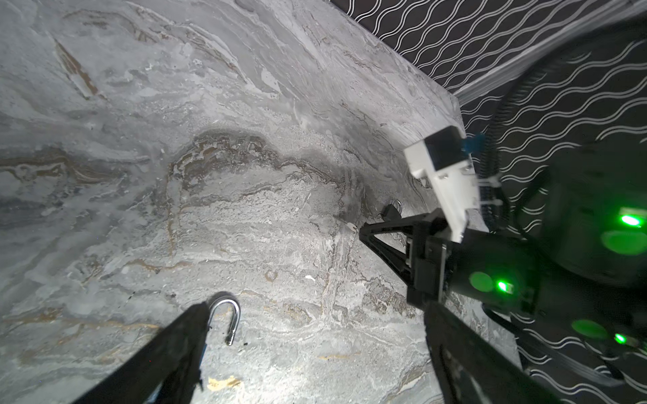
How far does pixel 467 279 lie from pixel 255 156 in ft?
0.785

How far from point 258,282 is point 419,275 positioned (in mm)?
156

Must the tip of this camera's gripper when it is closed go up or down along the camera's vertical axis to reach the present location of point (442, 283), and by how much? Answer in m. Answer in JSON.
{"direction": "down", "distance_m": 0.025}

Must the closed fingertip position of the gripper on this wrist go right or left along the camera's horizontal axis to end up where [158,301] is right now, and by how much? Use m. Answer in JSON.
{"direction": "left", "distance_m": 0.130}

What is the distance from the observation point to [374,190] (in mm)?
378

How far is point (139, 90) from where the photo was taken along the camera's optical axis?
0.703 ft

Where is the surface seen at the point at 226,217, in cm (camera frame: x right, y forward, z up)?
(-9.4, 23.2, -2.7)

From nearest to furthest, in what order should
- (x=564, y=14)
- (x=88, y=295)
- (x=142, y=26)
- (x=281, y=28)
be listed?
(x=88, y=295) < (x=142, y=26) < (x=281, y=28) < (x=564, y=14)

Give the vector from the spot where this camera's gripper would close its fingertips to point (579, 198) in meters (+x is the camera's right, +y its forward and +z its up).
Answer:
(0.148, 0.033, 0.046)

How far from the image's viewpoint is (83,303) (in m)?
0.162

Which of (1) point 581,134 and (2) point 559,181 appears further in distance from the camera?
(1) point 581,134

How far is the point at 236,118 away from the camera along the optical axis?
0.265 meters

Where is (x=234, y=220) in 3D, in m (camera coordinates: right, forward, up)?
(-0.087, 0.236, -0.031)

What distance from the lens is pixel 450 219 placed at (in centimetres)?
19.8

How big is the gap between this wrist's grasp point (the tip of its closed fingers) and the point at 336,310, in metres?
0.209

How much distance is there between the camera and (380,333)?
1.024 ft

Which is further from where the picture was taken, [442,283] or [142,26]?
[142,26]

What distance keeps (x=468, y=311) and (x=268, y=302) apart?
1.422ft

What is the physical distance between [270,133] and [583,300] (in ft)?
0.999

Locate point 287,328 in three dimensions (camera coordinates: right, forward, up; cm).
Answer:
(-3.3, 24.1, -13.9)

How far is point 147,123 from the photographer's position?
212mm

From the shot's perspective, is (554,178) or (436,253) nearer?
(554,178)

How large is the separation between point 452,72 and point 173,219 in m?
0.785

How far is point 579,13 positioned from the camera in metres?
0.523

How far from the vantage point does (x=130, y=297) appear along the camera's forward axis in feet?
0.581

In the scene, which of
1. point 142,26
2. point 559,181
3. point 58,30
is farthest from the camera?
point 142,26

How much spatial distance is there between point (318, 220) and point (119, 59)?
25.5 centimetres
